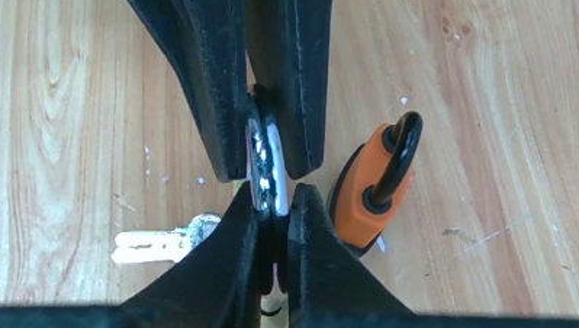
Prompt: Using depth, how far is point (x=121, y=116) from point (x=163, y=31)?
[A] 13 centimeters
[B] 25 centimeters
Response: A

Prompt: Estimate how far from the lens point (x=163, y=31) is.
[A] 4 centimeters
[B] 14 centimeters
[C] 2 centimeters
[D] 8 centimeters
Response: B

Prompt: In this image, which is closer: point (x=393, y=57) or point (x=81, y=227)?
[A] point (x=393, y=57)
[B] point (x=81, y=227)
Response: B

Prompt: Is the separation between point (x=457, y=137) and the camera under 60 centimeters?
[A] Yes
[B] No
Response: A

